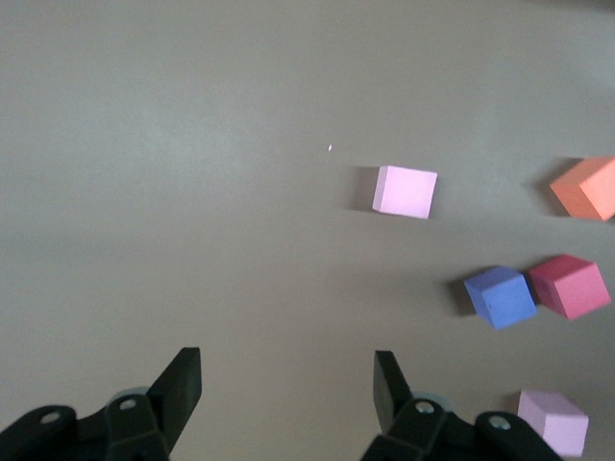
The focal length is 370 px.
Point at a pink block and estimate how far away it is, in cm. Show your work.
Position in the image: (405, 189)
Endpoints: (401, 214), (408, 169)
Apparent size = √((408 − 401)² + (214 − 169)²) = 46 px
True size ≈ 5.8 cm
Depth = focal length × true size ÷ apparent size = 370 × 5.8 ÷ 46 = 46.7 cm
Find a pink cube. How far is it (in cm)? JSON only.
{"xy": [560, 423], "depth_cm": 51.9}
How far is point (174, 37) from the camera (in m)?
0.500
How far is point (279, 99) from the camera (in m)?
0.513
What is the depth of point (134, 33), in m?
0.499
